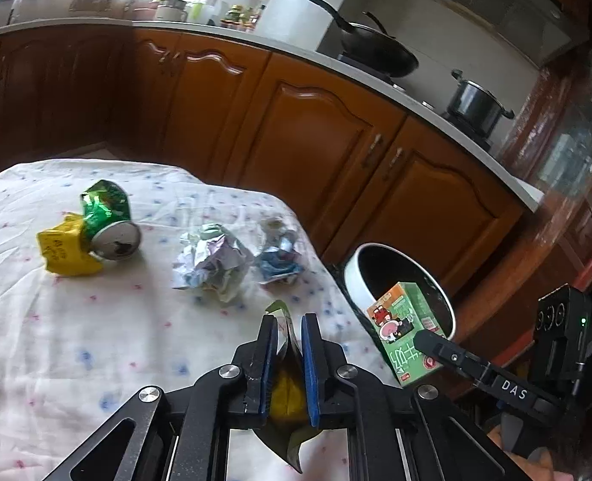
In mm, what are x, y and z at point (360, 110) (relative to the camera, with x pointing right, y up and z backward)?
(182, 362, -656)

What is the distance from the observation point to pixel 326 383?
0.231 ft

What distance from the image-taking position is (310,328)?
10.4 centimetres

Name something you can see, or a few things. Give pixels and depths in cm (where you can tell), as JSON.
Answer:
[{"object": "floral tablecloth", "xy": [43, 338]}, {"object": "cabinets", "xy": [222, 115], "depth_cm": 82.7}, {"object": "bench", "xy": [64, 359]}]

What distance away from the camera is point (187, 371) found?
0.570 ft

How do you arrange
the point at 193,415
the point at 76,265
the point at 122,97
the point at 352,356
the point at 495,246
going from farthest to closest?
the point at 122,97 > the point at 495,246 > the point at 352,356 > the point at 76,265 > the point at 193,415

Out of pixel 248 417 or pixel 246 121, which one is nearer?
pixel 248 417

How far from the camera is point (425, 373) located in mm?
178

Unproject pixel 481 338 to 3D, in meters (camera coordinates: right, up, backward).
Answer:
(0.566, -0.286, -0.613)

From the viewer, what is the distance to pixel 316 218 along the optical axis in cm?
84.7

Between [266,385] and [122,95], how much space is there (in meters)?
1.46

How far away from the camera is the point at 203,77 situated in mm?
789

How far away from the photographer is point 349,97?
650 mm

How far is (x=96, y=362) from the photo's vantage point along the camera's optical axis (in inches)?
5.48

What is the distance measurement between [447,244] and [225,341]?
71.7cm

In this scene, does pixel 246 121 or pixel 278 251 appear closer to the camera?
pixel 278 251

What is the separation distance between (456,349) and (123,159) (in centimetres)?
150.6

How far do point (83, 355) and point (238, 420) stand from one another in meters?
0.17
